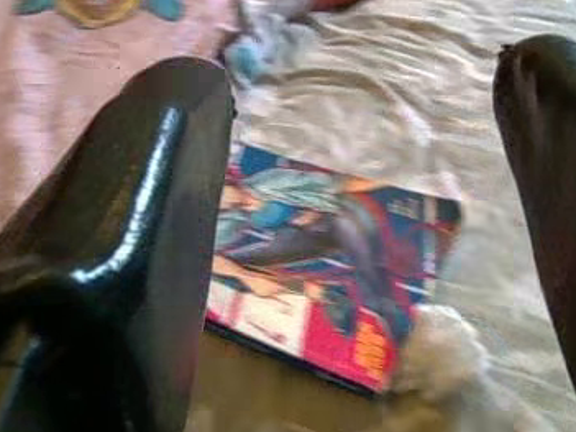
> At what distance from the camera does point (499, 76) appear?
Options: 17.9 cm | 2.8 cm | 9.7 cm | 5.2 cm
9.7 cm
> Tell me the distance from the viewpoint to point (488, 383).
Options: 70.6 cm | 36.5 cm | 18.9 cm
36.5 cm
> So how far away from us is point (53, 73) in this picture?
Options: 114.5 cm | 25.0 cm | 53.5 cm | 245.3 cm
53.5 cm
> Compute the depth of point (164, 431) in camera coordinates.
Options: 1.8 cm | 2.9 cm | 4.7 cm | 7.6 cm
7.6 cm
